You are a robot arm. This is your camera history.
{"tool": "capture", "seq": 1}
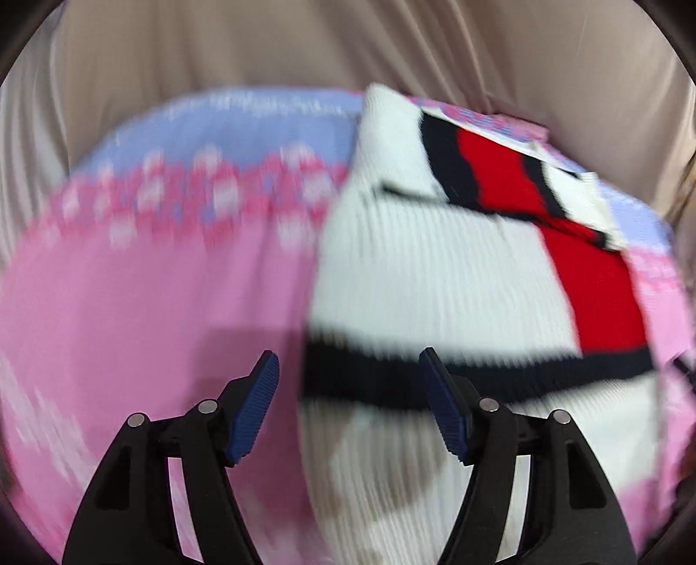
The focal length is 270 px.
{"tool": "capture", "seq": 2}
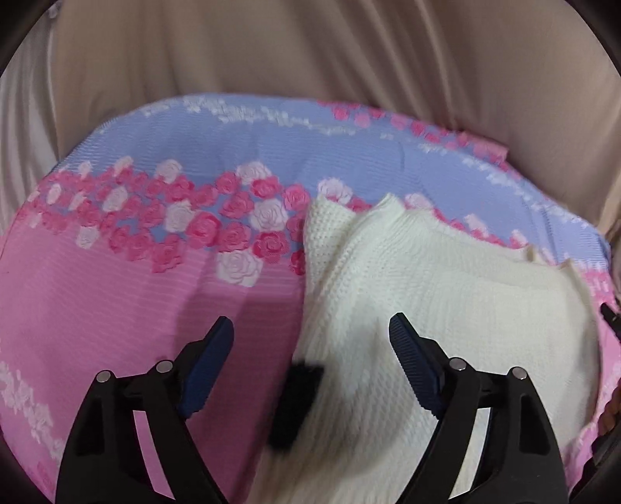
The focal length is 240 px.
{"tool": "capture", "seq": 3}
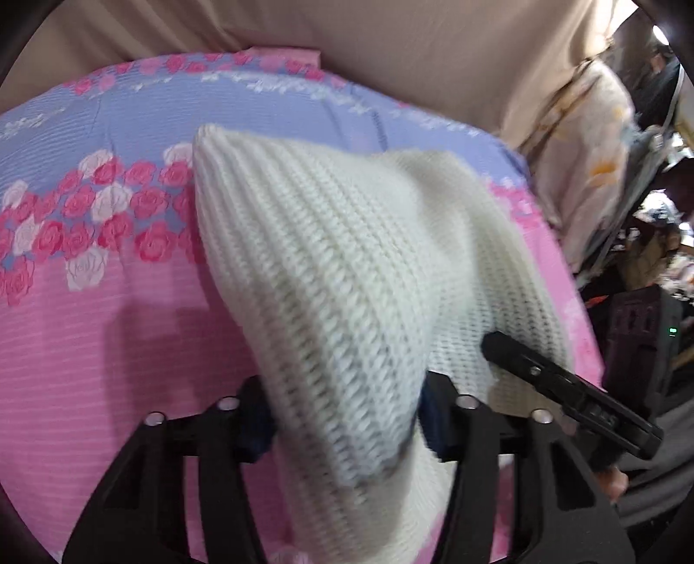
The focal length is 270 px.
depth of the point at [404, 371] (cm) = 8.5
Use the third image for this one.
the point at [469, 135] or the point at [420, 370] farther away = point at [469, 135]
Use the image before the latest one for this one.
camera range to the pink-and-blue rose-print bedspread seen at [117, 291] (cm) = 15.3
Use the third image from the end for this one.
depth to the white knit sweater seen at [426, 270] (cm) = 18.8
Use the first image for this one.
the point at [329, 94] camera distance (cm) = 36.9
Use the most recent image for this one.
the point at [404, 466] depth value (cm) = 8.2
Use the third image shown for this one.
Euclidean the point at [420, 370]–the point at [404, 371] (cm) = 0.9
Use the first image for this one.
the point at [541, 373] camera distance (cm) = 15.0
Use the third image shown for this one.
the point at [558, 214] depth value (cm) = 51.8
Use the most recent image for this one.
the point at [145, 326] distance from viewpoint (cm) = 11.6
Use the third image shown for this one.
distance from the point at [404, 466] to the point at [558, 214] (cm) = 73.6
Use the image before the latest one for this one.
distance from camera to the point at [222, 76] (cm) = 33.8
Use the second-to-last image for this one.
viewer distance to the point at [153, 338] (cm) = 13.9
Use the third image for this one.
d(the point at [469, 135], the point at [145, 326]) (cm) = 58.0
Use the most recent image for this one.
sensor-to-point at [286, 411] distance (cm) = 8.0
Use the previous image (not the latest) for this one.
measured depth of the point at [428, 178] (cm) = 28.0
